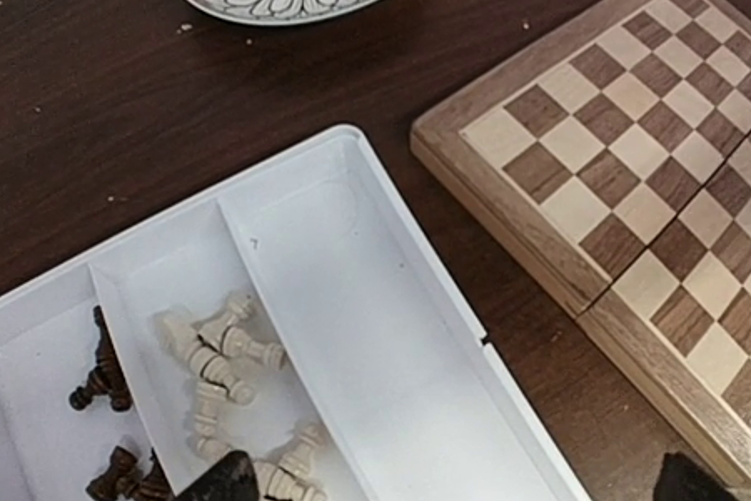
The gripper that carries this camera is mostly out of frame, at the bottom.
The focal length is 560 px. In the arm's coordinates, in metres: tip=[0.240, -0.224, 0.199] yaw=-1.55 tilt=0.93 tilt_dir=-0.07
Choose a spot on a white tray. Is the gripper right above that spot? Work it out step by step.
White tray: at (446, 476)
Going straight down, the gripper lands at: (414, 483)
Offset right in the image: about 0.015 m
Offset up in the image: about 0.004 m
Image right, in the arm's axes = (cos(yaw), sin(yaw)) = (cos(-1.55), sin(-1.55)) = (0.021, -1.000)
Image up, in the arm's axes = (-sin(yaw), cos(yaw)) = (1.000, 0.021)
Move = offset right * image right + offset up * image up = 0.015 * (0.021, -1.000) + 0.004 * (1.000, 0.021) = (0.004, -0.015) m
Target = tip + move = (0.240, -0.224) + (0.004, -0.015) = (0.244, -0.239) m
Distance to move = sqrt(0.004^2 + (-0.015)^2) = 0.016 m
Lined up (within 0.02 m)? 0.016 < 0.02, so yes
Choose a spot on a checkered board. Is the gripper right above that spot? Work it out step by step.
Checkered board: at (650, 156)
Going straight down, the gripper lands at: (414, 483)
Offset right in the image: about 0.136 m
Offset up in the image: about 0.182 m
Image right, in the arm's axes = (cos(yaw), sin(yaw)) = (cos(-1.55), sin(-1.55)) = (0.021, -1.000)
Image up, in the arm's axes = (-sin(yaw), cos(yaw)) = (1.000, 0.021)
Move = offset right * image right + offset up * image up = 0.136 * (0.021, -1.000) + 0.182 * (1.000, 0.021) = (0.185, -0.132) m
Target = tip + move = (0.240, -0.224) + (0.185, -0.132) = (0.425, -0.356) m
Distance to move = sqrt(0.185^2 + (-0.132)^2) = 0.227 m
Lined up (within 0.02 m)? 0.227 >= 0.02, so no
